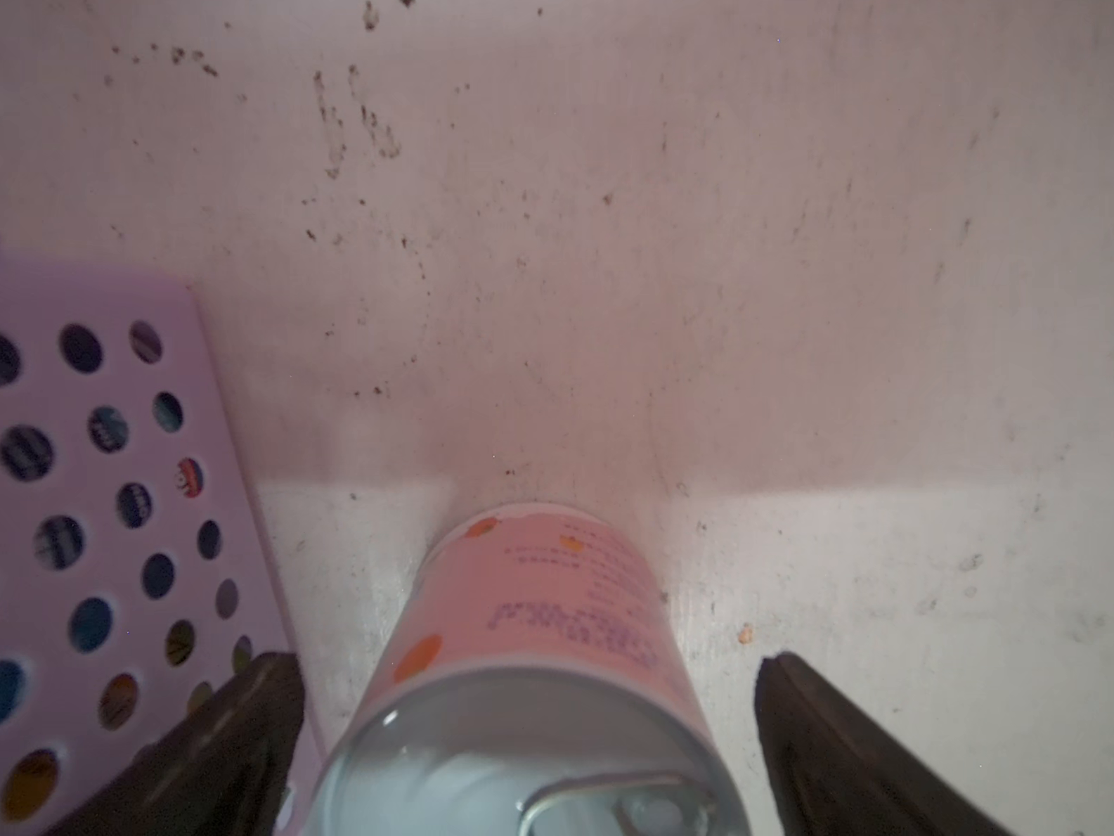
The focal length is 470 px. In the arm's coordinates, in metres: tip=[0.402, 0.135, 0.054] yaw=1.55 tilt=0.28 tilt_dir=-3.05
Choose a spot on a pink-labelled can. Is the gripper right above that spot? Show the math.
Pink-labelled can: at (542, 613)
Spot straight below the gripper: (539, 682)
Error right in the picture ≈ 0.001 m
Error up in the picture ≈ 0.019 m
Picture right, in the arm's axes = (cos(yaw), sin(yaw)) = (cos(1.55), sin(1.55)) = (0.021, 1.000)
Picture up, in the arm's axes = (-sin(yaw), cos(yaw)) = (-1.000, 0.021)
Move = error right · picture right + error up · picture up = 0.001 · (0.021, 1.000) + 0.019 · (-1.000, 0.021) = (-0.019, 0.001) m
Goal = tip + move = (0.402, 0.135) + (-0.019, 0.001) = (0.383, 0.136) m
Length of the move = √((-0.019)² + 0.001²) = 0.019 m
Lined up (within 0.02 m)? 0.019 < 0.02, so yes
